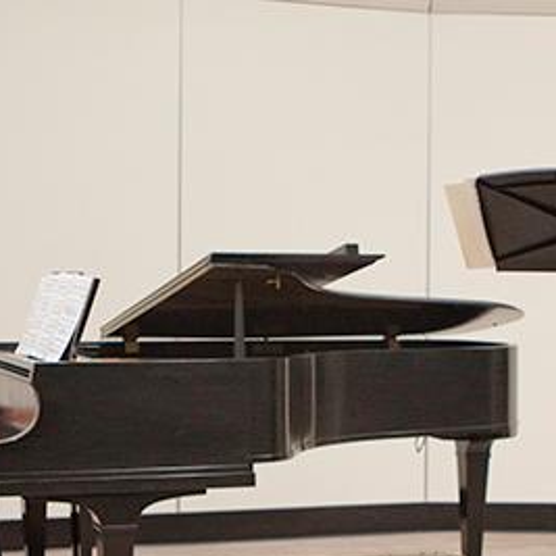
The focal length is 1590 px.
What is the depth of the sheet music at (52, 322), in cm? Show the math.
Edge pixels: (75, 271), (44, 362)
True size ~ 26.4 cm
Size in pixels = sqrt((75 - 44)**2 + (362 - 271)**2) = 96 px
Distance from the camera = focal length * true size / size in pixels = 1590 * 26.4 / 96 = 437.2 cm
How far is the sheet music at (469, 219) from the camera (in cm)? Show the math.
Edge pixels: (459, 181), (481, 269)
True size ~ 20.2 cm
Size in pixels = sqrt((481 - 459)**2 + (269 - 181)**2) = 91 px
Distance from the camera = focal length * true size / size in pixels = 1590 * 20.2 / 91 = 352.9 cm
